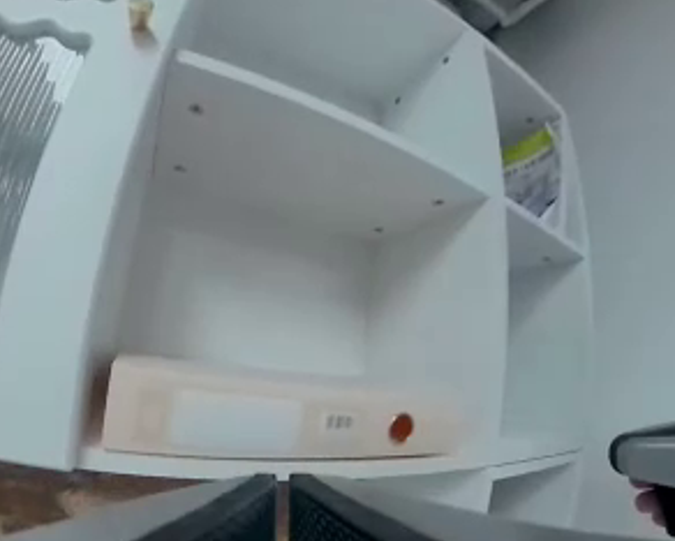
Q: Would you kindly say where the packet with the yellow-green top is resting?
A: It is on an upper shelf in the right-hand column of the shelving unit.
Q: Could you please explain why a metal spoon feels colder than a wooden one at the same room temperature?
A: Metal conducts heat away from your hand faster than wood does, so it feels colder.
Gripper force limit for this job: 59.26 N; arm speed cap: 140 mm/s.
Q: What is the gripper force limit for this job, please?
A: 59.26 N
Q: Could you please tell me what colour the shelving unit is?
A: White
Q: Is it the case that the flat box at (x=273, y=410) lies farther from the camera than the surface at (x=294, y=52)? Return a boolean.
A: False
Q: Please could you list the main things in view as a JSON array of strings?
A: ["shelving unit", "long pale box-like object", "packet", "ribbed translucent panel", "gripper jaws", "wall", "grey device at the right edge"]
